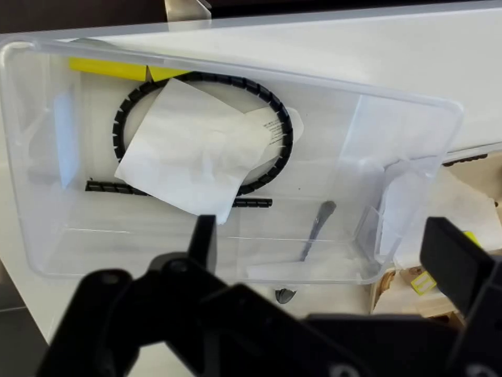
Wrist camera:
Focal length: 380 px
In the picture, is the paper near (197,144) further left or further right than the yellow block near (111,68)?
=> right
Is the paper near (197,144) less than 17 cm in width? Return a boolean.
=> true
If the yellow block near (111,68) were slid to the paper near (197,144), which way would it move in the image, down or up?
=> down
